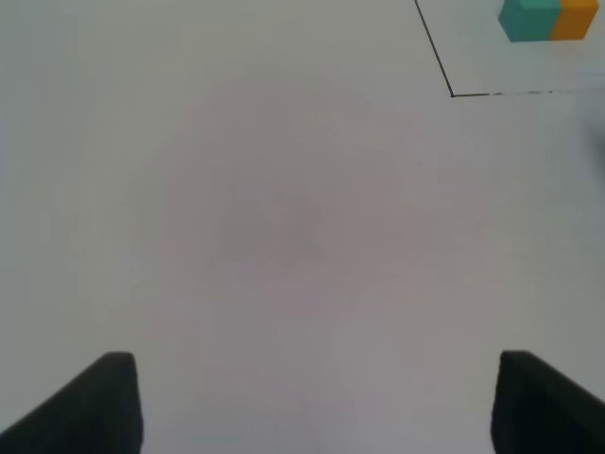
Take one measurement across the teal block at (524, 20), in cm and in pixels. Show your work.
Physical size ≈ 5.3 cm
Endpoints: (499, 20), (556, 20)
Apparent size = 556 - 499 = 57 px
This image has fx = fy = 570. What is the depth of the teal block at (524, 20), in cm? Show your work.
Depth = focal length * physical size / apparent size = 570 * 5.3 / 57 = 53.0 cm
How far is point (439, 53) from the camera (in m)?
0.540
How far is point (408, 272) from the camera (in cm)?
39.6
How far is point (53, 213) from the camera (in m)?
0.414
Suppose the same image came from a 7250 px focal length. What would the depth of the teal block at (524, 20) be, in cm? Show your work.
Depth = focal length * physical size / apparent size = 7250 * 5.3 / 57 = 674.1 cm
